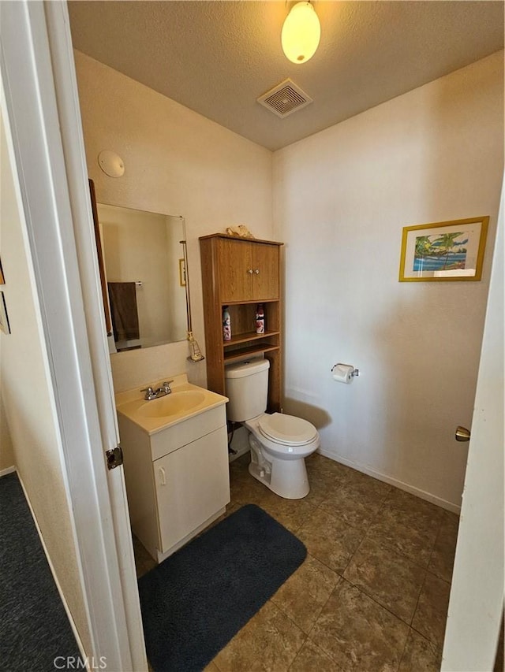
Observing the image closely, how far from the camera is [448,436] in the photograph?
167 centimetres

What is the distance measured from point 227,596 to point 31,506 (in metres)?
1.38

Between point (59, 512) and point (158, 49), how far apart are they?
78.1 inches

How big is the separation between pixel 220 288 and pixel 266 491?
1.44 m

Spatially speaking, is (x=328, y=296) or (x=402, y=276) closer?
(x=402, y=276)

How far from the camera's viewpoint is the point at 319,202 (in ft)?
6.66

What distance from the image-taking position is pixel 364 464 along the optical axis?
207 centimetres

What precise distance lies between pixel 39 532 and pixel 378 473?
2.18 meters

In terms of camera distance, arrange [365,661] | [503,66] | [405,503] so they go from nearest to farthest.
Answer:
[365,661] → [503,66] → [405,503]

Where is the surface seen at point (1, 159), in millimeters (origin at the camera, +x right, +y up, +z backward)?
(-661, 465, -722)

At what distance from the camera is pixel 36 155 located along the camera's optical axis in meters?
0.58

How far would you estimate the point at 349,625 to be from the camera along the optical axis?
115 cm

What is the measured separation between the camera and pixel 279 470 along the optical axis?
1861 millimetres

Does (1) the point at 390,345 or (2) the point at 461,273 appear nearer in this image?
(2) the point at 461,273

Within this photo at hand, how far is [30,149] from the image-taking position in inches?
22.5

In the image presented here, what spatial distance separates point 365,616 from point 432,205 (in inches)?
81.5

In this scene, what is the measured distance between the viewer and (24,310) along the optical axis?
86cm

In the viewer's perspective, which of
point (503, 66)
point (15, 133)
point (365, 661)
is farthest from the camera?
point (503, 66)

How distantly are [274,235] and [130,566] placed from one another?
2251 millimetres

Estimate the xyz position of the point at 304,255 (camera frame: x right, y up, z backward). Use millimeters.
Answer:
(410, 638, -2176)

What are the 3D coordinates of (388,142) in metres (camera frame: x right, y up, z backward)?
(0.83, 1.18, -1.68)

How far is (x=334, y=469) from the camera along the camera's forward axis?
2131 millimetres
